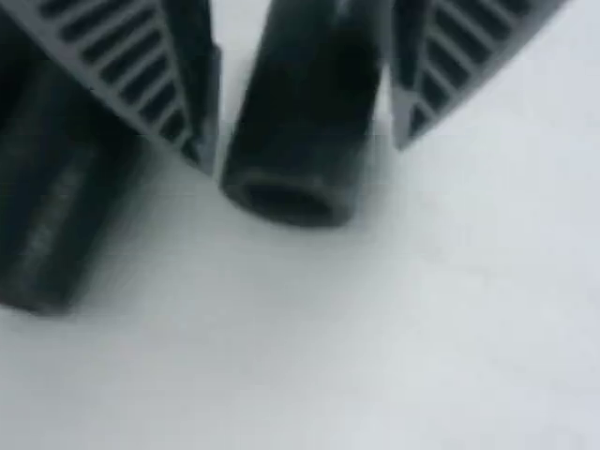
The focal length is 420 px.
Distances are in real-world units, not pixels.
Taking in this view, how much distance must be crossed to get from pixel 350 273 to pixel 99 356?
91 millimetres

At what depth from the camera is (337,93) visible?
9.7cm

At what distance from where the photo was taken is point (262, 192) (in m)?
0.115

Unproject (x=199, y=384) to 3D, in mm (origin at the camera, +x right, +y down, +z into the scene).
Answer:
(-39, 56, 150)

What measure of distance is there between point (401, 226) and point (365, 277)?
0.83 inches

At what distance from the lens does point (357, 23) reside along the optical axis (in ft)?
0.328

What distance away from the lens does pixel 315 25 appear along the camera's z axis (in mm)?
98

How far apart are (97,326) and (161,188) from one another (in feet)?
0.176

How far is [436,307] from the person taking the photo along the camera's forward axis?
0.469 feet

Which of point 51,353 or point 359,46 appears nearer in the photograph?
point 359,46

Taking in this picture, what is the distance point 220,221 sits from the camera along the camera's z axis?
136 mm

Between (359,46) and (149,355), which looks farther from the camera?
(149,355)

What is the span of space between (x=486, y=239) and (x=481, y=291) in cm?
1.8

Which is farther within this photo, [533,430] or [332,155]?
[533,430]

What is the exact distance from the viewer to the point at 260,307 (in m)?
0.143

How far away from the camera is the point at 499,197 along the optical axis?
0.440 ft

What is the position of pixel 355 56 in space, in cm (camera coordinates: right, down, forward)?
(1.1, -4.0, 10.0)
